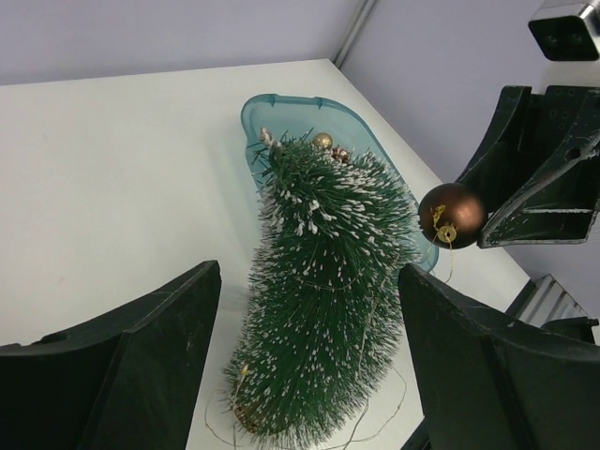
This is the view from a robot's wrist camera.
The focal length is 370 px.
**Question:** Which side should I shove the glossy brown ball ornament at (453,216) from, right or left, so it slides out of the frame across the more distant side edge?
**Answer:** right

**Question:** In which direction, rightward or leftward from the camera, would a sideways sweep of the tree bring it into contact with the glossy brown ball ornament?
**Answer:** rightward

